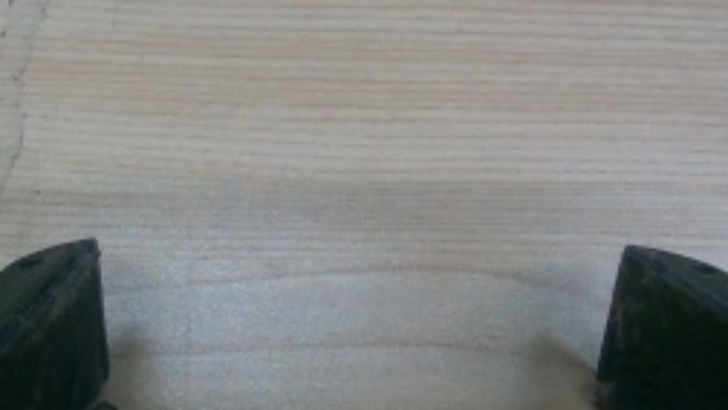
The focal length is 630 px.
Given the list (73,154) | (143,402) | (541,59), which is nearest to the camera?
(143,402)

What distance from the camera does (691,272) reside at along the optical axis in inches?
3.23

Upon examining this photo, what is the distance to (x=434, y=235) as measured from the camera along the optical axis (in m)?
0.12

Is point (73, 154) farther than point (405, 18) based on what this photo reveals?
No

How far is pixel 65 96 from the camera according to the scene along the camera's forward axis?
0.423 feet

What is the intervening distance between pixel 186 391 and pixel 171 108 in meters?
0.06

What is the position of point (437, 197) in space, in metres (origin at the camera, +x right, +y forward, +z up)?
(0.014, 0.125, 0.001)

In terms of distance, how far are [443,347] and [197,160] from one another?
6.0 centimetres

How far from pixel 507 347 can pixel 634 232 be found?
0.116ft

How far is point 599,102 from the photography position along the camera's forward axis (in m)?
0.14

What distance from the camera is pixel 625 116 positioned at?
13.9cm

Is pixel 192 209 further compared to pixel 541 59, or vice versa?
pixel 541 59

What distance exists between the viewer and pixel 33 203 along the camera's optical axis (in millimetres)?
116

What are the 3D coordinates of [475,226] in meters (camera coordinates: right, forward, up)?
(0.021, 0.122, -0.004)

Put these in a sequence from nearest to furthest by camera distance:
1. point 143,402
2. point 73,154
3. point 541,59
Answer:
point 143,402 < point 73,154 < point 541,59

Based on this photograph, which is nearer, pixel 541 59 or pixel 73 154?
pixel 73 154

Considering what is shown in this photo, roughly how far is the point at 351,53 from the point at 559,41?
0.05m

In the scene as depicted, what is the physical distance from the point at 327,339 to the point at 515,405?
0.03m

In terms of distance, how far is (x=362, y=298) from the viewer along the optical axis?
11.3 centimetres

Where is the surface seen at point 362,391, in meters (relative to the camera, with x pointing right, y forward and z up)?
(0.000, 0.104, -0.031)

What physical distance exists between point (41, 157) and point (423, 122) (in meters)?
0.08

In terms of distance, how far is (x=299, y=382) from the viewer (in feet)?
0.34

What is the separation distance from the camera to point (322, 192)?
0.12 meters
